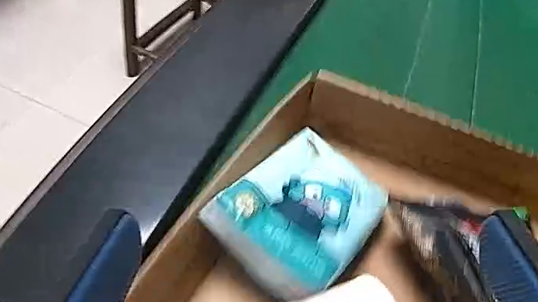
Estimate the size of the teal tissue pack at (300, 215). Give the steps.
Real size ≈ 5.6 cm
Edges: (255, 167), (347, 265)
Size in the image = √((347 - 255)² + (265 - 167)²) = 134 px
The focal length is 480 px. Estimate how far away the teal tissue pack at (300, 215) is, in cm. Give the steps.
Depth = focal length × real size / size in the image = 480 × 5.6 / 134 = 20.1 cm
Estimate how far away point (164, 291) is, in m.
0.166
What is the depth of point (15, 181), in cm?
101.7
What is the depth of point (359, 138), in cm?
26.1
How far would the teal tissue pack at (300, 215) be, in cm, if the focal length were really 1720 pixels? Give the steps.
Depth = focal length × real size / size in the image = 1720 × 5.6 / 134 = 71.9 cm
